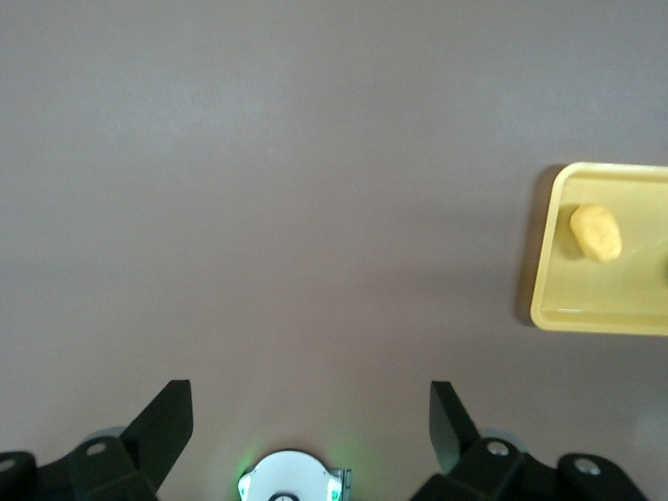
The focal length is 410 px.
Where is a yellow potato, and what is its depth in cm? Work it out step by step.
Pixel: (595, 227)
Edge pixels: (584, 205), (610, 260)
Apparent size = sqrt((610 - 584)^2 + (260 - 205)^2) = 61 px
Physical size ≈ 8.7 cm
Distance = focal length * physical size / apparent size = 410 * 8.7 / 61 = 58.5 cm
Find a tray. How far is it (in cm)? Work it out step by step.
Pixel: (582, 294)
Edge pixels: (598, 331), (606, 164)
Apparent size = sqrt((606 - 598)^2 + (331 - 164)^2) = 167 px
Physical size ≈ 26.0 cm
Distance = focal length * physical size / apparent size = 410 * 26.0 / 167 = 63.8 cm
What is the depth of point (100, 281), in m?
0.649
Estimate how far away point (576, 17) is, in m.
0.552
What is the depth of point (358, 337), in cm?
66.5
